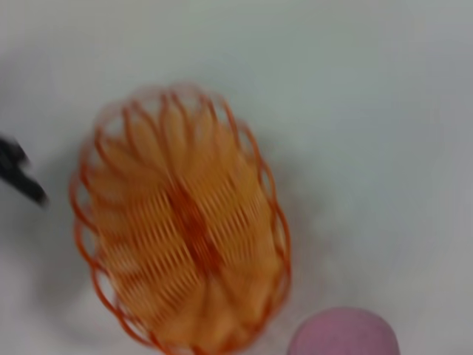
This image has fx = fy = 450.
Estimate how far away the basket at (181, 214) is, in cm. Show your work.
Actual size ≈ 14.3 cm
Opposite edges: (81, 253), (275, 193)
Size in the image = √((275 - 81)² + (253 - 193)²) = 203 px
Depth = focal length · actual size / size in the image = 450 · 14.3 / 203 = 31.7 cm
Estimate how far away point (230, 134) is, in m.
0.297
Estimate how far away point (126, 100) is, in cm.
37.1
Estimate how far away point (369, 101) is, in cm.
32.3
